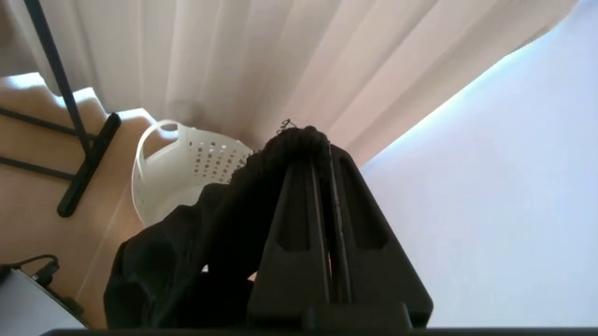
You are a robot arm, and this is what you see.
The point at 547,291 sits 53.8 cm from the camera.
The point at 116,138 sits 114.9 cm from the camera.
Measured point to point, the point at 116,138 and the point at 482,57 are 125.4 cm apart.
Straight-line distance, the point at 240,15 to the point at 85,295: 92.9 cm.
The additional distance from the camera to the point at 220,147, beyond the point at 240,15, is 22.8 cm.
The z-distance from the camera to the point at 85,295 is 89.5 cm.
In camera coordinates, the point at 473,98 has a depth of 84.6 cm.
